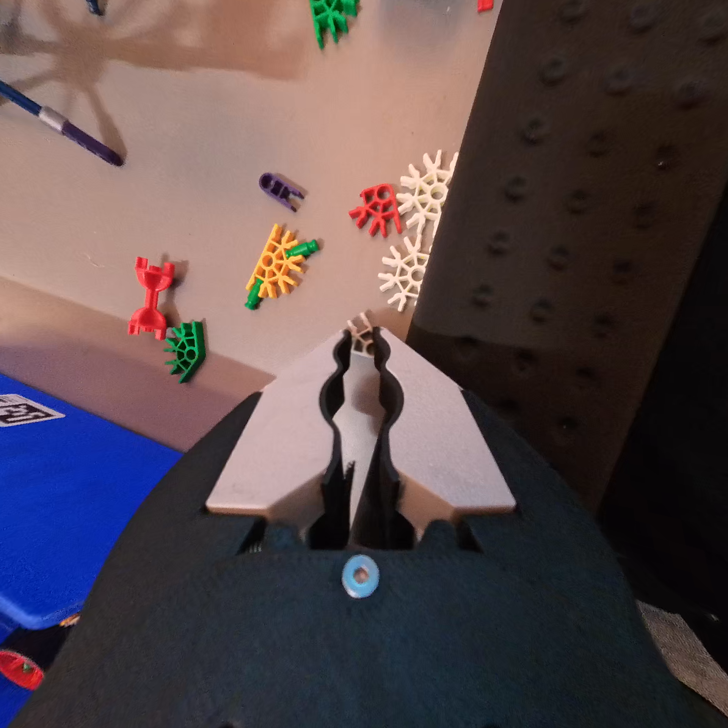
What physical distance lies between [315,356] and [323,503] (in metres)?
0.054

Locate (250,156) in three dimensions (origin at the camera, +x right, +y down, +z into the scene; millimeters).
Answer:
(-61, -112, 165)

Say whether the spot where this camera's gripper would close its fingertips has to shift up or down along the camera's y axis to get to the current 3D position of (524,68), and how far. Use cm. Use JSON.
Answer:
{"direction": "up", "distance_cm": 9.9}

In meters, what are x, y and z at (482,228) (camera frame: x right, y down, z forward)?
(0.049, -0.056, 0.126)

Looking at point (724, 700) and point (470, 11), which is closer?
point (470, 11)

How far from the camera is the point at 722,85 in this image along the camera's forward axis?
10.8 cm

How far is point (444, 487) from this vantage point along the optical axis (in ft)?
0.218

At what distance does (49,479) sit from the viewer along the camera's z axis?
128 millimetres

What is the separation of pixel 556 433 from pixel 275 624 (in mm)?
125

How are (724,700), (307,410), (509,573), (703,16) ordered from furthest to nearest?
(724,700), (703,16), (307,410), (509,573)

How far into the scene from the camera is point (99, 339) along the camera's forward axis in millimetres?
193

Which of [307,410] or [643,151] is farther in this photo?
[643,151]

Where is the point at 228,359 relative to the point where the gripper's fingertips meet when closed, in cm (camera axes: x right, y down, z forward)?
(-7.9, 1.3, 2.5)

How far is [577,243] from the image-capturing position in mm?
120

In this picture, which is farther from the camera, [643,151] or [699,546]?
[699,546]

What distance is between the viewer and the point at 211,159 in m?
0.170

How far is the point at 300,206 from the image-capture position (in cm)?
16.2

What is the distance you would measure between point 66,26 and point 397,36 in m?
0.200

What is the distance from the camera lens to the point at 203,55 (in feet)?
0.544

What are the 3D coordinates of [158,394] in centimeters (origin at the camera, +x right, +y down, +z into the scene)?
(-12.6, 1.9, 18.8)

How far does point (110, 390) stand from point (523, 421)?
23.8 cm

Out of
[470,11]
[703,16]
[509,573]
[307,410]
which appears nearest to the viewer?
[509,573]

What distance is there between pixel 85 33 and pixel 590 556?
0.330 m

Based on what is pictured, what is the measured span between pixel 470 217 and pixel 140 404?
214mm

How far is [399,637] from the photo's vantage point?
0.043 meters

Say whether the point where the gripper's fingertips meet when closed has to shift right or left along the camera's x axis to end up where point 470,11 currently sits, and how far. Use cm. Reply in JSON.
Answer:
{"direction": "right", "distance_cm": 4.9}

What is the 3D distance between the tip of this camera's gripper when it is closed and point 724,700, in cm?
131.7
